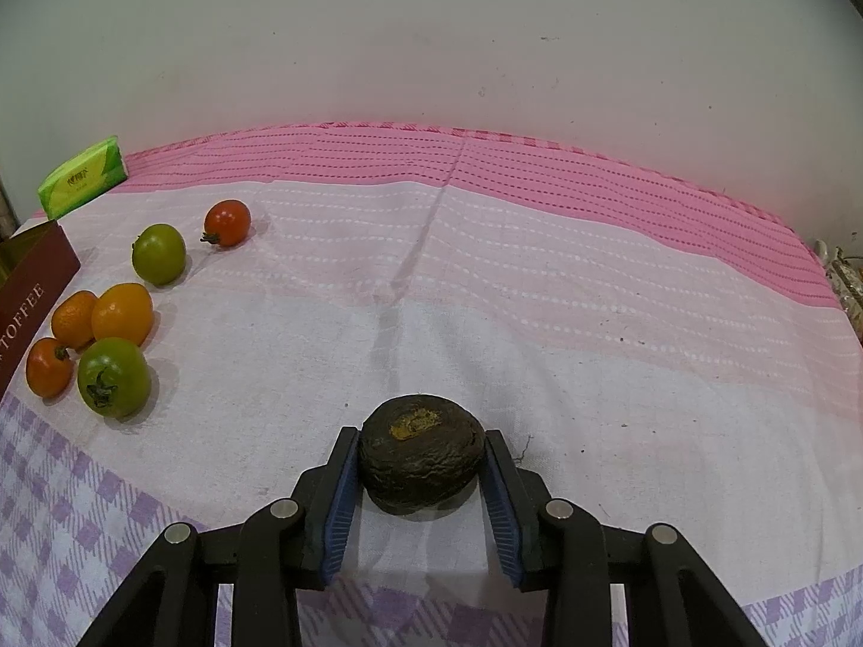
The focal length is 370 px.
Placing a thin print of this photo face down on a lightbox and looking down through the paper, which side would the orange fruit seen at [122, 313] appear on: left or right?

right

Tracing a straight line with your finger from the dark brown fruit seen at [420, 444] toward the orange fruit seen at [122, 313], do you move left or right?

left

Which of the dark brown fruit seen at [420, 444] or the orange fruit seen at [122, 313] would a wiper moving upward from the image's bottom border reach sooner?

the dark brown fruit

